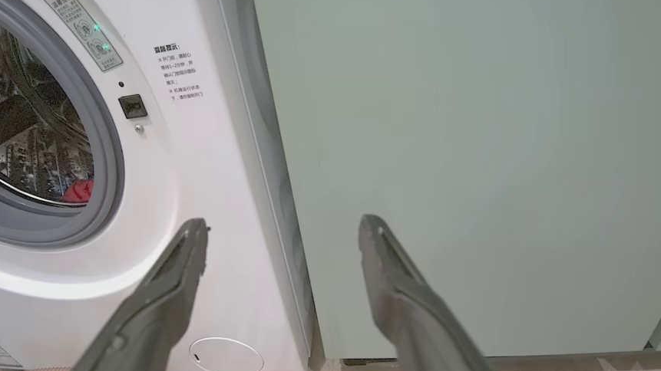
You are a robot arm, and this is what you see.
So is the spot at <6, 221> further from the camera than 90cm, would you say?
no
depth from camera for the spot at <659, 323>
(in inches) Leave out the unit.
19.6
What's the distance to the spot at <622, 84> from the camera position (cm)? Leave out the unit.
32.3
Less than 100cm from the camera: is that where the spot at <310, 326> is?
yes
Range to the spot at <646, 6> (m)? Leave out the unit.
0.289
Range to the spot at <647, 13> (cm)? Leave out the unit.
29.2
